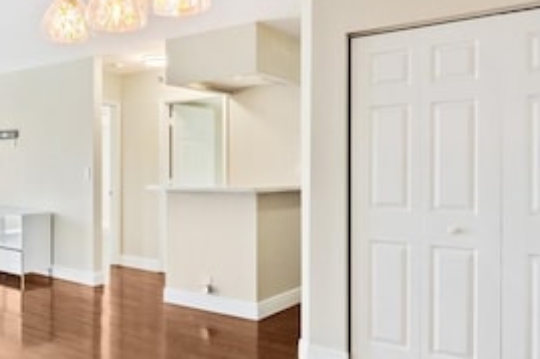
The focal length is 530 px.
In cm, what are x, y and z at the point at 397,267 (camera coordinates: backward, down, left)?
(-360, 53, -72)

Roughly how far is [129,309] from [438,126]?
3.05 meters

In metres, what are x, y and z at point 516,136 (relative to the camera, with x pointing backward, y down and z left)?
(-3.36, -0.24, -1.26)

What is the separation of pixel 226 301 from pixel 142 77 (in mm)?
3390

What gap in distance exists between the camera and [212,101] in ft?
20.2

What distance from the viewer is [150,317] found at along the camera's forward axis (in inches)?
183

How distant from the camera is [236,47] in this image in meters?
4.87

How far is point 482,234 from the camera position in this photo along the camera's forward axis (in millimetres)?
3435

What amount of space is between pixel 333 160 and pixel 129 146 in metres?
4.01

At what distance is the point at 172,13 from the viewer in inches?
75.1

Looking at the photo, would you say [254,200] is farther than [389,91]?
Yes

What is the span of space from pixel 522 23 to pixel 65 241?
483 centimetres

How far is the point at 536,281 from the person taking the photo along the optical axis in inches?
131

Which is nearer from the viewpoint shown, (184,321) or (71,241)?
(184,321)

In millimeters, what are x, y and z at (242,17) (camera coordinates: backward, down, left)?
(-4644, -1387, 272)

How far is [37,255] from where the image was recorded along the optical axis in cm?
592

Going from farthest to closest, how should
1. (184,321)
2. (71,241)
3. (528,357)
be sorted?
(71,241) > (184,321) > (528,357)

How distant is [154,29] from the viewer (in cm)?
483

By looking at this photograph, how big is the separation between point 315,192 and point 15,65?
438 cm

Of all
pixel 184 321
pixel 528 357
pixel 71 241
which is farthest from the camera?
pixel 71 241

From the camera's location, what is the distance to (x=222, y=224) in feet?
16.4

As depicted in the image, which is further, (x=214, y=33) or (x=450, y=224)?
(x=214, y=33)

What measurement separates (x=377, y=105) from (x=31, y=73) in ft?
15.0
